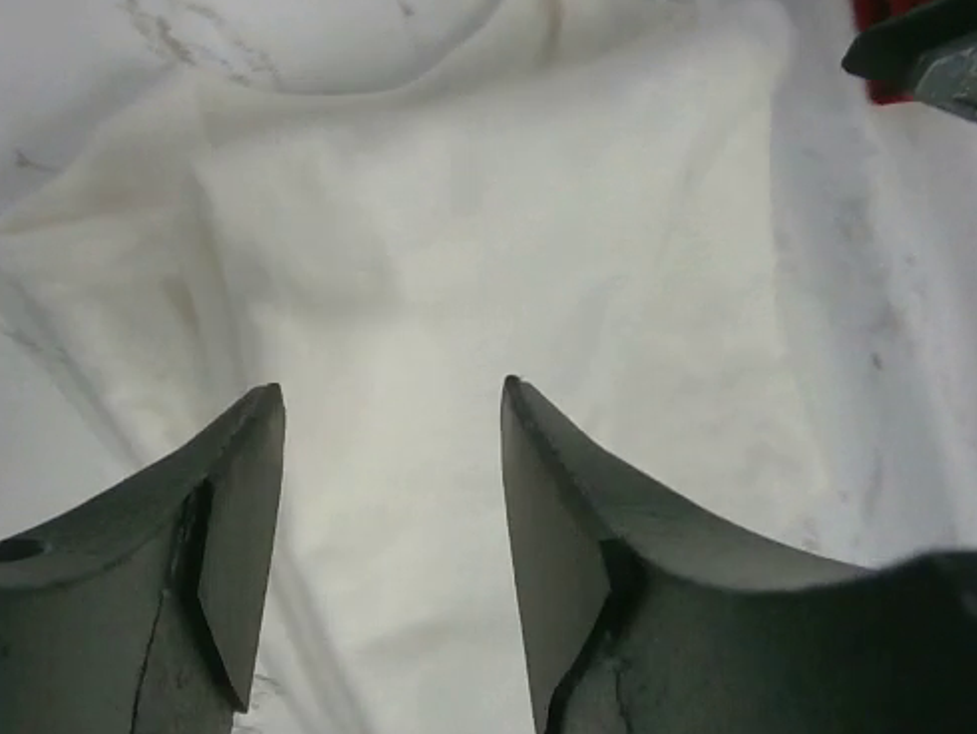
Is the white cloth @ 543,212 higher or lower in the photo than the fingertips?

higher

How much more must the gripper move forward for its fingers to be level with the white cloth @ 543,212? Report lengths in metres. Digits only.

0.112

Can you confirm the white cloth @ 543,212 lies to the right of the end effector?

yes

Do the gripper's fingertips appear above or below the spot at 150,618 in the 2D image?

above

